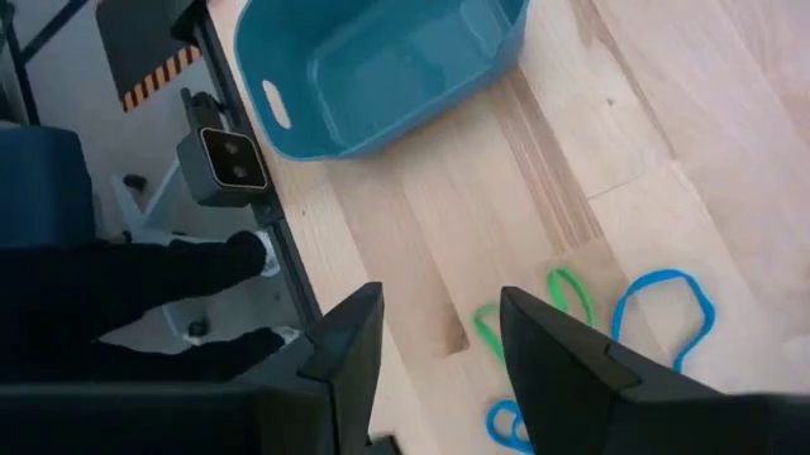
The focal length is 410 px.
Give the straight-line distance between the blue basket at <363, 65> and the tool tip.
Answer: approximately 207 millimetres
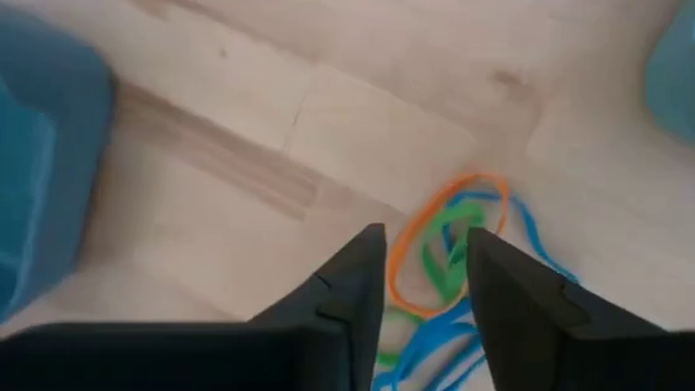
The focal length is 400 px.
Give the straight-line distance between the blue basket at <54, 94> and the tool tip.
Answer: approximately 153 millimetres
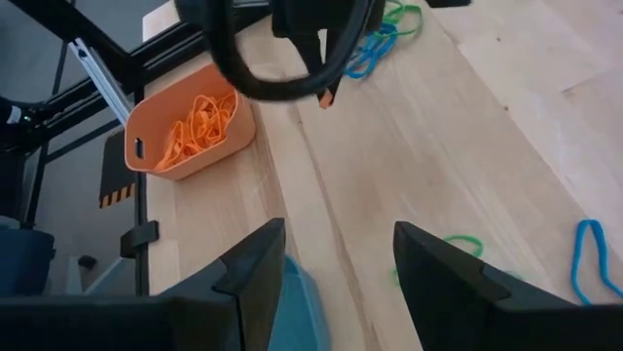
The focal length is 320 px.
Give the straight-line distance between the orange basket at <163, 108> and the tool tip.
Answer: approximately 377 millimetres
